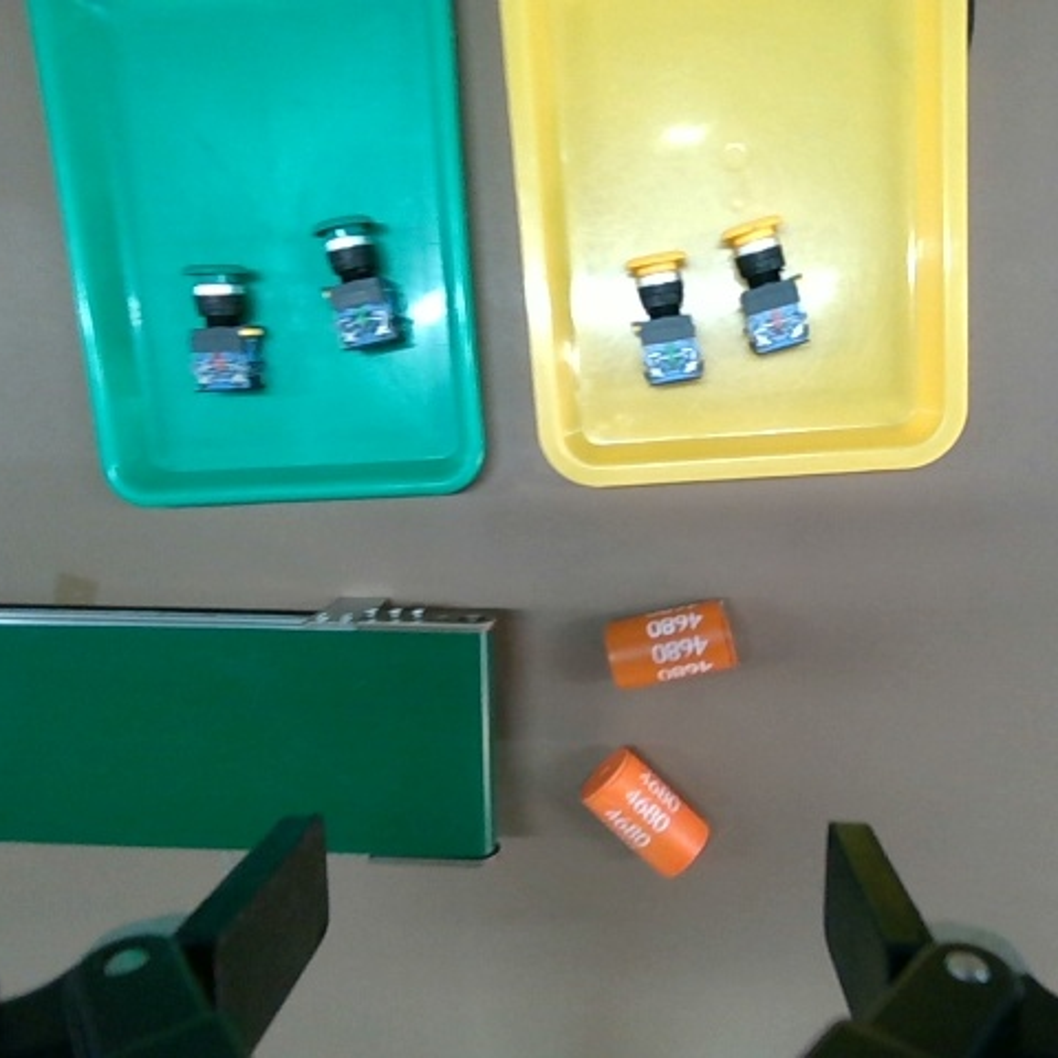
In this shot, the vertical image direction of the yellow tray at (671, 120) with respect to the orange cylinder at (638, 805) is up.
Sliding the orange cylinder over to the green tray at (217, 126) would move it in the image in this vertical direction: up.
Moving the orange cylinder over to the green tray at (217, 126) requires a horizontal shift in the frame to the left.
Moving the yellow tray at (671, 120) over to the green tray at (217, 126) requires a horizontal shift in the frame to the left.
